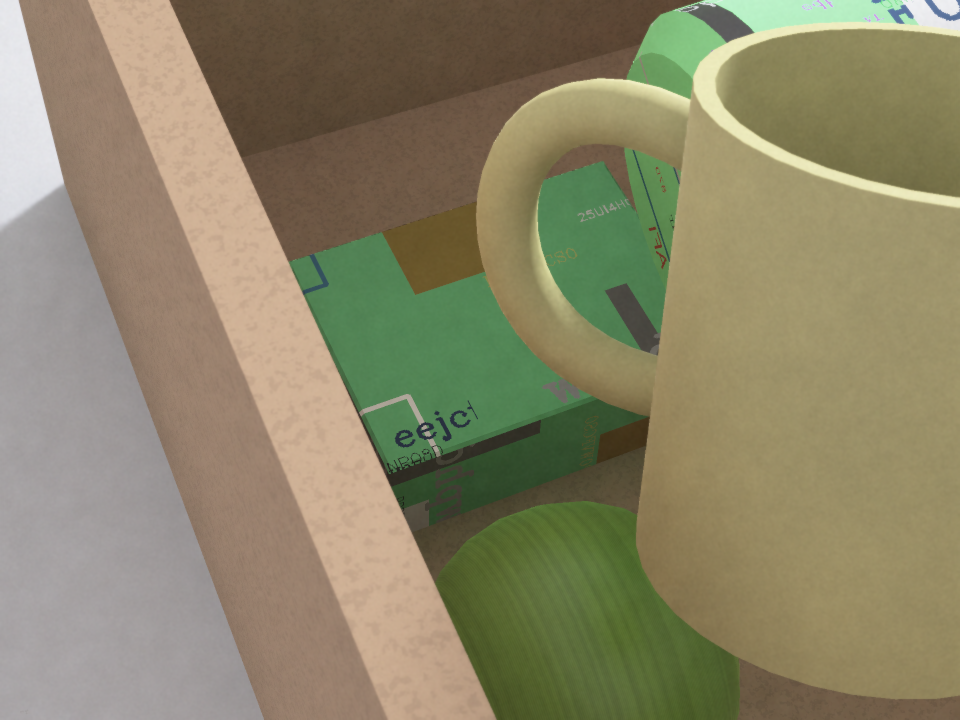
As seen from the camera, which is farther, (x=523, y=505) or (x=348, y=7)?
(x=348, y=7)

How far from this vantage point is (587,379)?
11.22 inches

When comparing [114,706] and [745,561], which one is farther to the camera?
[114,706]

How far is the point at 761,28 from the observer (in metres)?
0.30

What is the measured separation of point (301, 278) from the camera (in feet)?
1.35

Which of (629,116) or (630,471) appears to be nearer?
(629,116)

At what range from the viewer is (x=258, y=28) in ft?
1.45

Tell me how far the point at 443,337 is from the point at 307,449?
18.3cm

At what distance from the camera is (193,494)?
1.231 feet

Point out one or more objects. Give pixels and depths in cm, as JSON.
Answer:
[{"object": "box", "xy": [464, 359], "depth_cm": 40.0}]

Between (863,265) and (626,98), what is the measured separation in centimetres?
5.7

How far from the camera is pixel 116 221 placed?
13.61 inches

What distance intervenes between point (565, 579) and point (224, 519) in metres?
0.06

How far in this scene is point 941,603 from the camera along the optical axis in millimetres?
241

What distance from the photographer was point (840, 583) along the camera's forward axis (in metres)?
0.24

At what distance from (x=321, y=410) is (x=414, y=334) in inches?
7.07

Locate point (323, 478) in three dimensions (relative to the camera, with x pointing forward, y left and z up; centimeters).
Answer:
(21.8, 1.9, -1.5)

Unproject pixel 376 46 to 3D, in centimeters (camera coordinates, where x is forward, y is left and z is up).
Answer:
(46.2, 2.7, 8.2)
